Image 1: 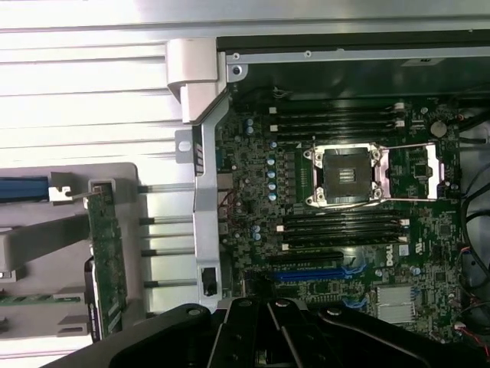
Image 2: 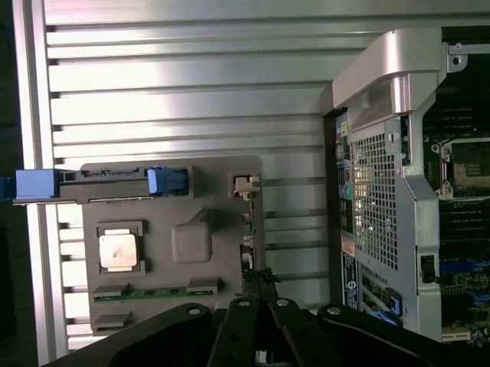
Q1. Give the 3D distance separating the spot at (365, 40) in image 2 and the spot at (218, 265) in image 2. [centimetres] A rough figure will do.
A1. 33

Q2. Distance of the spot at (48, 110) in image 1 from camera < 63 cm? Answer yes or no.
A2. yes

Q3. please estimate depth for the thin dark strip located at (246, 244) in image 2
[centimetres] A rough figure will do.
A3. 30

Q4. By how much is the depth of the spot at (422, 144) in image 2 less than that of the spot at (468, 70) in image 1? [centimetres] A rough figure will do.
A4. 4

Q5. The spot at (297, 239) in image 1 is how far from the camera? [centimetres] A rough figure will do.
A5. 36

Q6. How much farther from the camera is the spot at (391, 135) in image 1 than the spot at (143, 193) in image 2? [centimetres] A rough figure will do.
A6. 15

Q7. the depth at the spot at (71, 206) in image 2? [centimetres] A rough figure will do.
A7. 37

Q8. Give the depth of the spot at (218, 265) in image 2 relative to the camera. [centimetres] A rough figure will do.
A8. 37

